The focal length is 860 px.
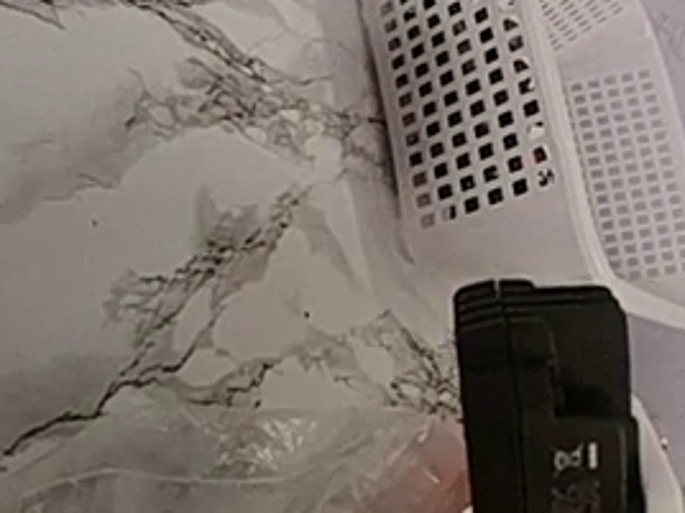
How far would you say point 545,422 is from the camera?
10.5 cm

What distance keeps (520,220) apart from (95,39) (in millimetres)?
186

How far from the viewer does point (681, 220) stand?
24.55 inches

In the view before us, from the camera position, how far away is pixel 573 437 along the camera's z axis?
0.105 metres

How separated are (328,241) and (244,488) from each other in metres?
0.124

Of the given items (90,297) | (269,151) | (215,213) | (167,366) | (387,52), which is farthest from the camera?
(387,52)

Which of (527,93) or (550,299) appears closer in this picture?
(550,299)

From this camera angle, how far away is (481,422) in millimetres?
109

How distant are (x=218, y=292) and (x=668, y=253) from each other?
433 mm

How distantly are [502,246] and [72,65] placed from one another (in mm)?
194

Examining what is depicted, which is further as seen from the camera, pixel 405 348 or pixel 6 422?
pixel 405 348

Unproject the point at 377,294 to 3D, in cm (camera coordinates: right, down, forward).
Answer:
(1.6, 1.7, 39.3)

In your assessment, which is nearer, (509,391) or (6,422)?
(509,391)

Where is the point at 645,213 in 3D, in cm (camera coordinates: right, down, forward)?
(23.1, -3.8, 63.6)

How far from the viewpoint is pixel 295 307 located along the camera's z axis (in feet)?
1.113

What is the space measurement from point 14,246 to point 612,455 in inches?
7.18

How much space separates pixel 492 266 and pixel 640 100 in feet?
1.121

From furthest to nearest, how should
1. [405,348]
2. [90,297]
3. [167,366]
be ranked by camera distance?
1. [405,348]
2. [167,366]
3. [90,297]

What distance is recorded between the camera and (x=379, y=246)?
0.406 m

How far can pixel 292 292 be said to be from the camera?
340 millimetres

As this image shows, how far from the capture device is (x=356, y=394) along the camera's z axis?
0.360 m

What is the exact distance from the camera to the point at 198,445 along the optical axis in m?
0.274

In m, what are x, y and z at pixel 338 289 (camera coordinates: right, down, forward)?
(-0.002, 0.014, 0.369)
